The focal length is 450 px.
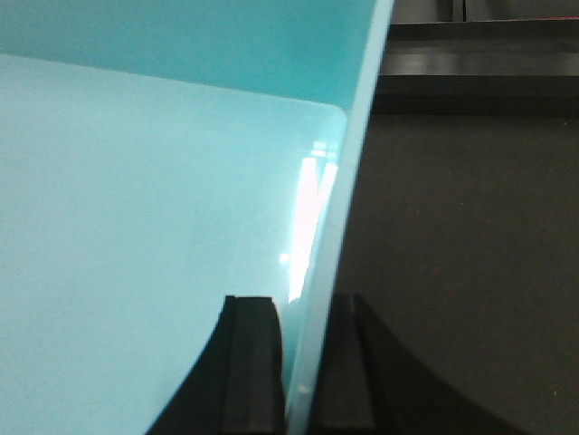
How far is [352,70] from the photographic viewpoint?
0.175 metres

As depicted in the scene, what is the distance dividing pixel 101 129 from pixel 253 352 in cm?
16.4

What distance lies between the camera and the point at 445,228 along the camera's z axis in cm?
60.9

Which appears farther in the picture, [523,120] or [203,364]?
[523,120]

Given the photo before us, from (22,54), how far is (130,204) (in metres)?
0.107

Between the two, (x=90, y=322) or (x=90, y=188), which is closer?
(x=90, y=322)

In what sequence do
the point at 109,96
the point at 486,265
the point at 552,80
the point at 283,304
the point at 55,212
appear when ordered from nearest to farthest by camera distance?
1. the point at 283,304
2. the point at 55,212
3. the point at 109,96
4. the point at 486,265
5. the point at 552,80

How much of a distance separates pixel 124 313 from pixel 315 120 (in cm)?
11.6

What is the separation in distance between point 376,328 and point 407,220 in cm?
55.7

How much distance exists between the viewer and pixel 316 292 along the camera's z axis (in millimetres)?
96

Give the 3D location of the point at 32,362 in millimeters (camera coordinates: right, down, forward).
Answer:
(-97, 60, 172)

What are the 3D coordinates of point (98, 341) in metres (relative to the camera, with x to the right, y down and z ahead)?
(-0.073, 0.053, 0.174)

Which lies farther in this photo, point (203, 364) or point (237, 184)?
point (237, 184)

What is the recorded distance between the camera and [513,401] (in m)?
0.439

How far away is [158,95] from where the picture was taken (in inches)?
8.63

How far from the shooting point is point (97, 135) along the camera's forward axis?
21.2 centimetres

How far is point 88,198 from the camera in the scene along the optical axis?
0.656ft

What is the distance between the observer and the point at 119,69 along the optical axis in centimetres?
22.3

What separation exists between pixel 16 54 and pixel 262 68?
0.441 feet

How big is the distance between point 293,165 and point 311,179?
0.45 inches

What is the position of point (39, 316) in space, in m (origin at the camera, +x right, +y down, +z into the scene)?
(-0.099, 0.045, 0.180)

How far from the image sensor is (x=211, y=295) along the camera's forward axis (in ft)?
0.591

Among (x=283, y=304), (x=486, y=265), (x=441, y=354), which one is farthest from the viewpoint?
(x=486, y=265)
